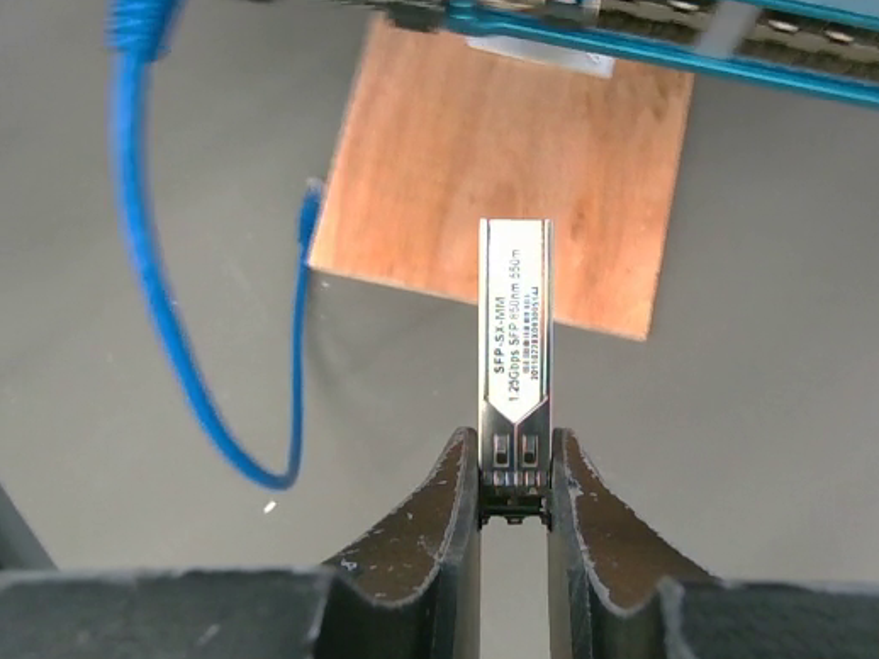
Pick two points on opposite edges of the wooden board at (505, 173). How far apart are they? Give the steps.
Physical size ≈ 22.3 cm
Edge pixels: (339, 138), (670, 208)
Apparent size = √((670 − 339)² + (208 − 138)²) = 338 px
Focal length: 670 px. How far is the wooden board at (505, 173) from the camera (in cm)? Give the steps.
Depth = focal length × physical size / apparent size = 670 × 22.3 / 338 = 44.2 cm
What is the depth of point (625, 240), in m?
0.441
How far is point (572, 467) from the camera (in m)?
0.121
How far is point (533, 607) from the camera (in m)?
0.413
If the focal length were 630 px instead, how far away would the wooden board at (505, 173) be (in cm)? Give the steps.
Depth = focal length × physical size / apparent size = 630 × 22.3 / 338 = 41.6 cm
